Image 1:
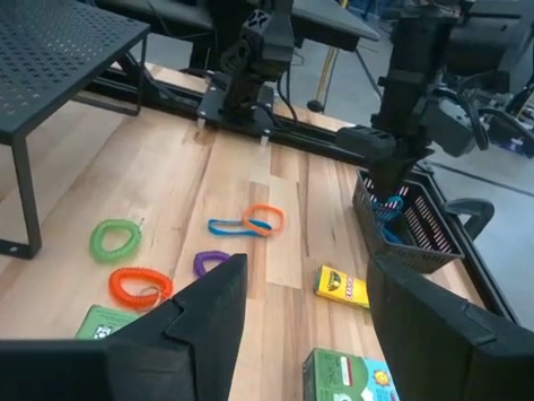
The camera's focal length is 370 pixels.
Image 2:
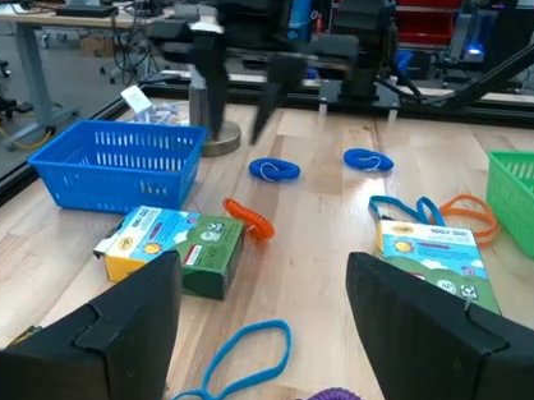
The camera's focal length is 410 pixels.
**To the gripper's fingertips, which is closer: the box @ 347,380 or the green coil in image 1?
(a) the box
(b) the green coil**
a

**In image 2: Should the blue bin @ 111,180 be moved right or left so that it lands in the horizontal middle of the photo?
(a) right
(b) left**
a

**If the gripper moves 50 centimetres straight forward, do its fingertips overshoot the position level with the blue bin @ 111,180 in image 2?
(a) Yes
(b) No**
a

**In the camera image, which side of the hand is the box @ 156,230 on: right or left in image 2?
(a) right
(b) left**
b

